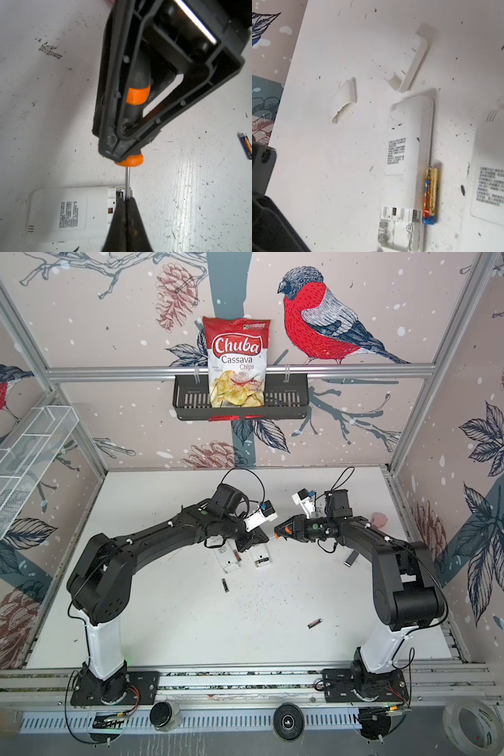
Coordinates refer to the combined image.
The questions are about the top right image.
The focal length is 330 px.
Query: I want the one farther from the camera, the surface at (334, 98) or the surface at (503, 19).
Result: the surface at (334, 98)
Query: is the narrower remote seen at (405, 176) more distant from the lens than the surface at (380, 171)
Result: no
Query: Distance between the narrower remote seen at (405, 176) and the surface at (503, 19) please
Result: 0.137 m
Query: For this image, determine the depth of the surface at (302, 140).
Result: 0.553 m
